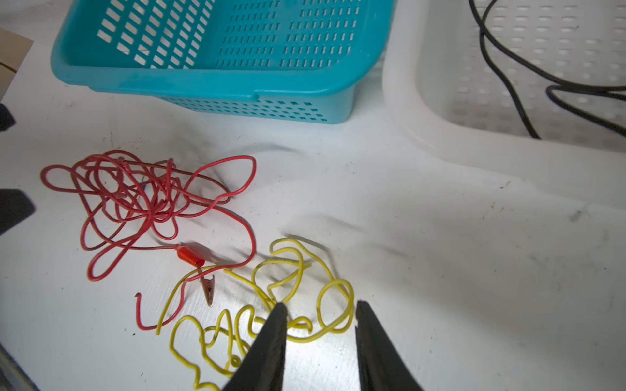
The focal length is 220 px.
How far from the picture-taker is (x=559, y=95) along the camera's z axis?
165 mm

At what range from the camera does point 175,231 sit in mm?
236

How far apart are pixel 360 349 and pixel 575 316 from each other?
15.5 centimetres

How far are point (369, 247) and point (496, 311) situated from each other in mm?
93

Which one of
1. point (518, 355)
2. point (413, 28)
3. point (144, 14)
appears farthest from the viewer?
point (144, 14)

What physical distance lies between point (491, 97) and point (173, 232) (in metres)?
0.325

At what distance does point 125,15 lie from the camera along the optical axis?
0.670 feet

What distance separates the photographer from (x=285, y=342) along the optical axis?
0.082 metres

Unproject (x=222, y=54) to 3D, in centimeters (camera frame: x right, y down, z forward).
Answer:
(-12.1, -15.7, 27.1)

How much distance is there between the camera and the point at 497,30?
18.6 centimetres

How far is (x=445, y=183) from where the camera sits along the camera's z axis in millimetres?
178

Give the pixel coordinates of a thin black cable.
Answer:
(512, 89)

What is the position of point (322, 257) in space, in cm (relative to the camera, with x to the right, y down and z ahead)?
(0.1, 5.5, 19.2)

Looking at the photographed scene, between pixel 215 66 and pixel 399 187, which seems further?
pixel 215 66

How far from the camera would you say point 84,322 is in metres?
0.245

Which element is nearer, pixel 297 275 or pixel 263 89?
pixel 263 89

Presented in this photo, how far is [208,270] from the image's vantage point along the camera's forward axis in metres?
0.208

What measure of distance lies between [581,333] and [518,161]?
0.148 meters

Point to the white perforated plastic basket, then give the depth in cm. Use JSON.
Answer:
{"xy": [406, 111], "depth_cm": 9.2}
